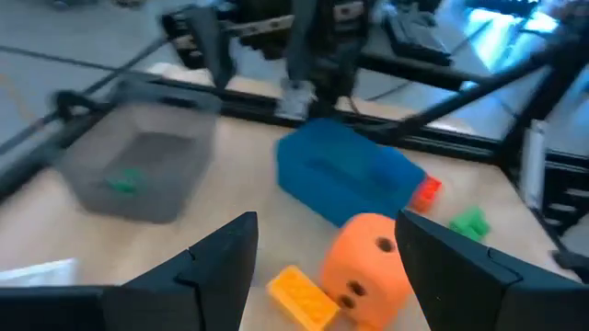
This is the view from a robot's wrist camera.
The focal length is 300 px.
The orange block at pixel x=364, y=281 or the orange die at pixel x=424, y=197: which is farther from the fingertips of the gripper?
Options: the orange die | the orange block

the orange die

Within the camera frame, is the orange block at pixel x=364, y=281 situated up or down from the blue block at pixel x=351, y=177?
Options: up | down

down

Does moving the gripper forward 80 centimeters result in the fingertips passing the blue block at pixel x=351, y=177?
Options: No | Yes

Yes

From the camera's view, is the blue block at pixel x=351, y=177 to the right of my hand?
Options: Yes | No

Yes

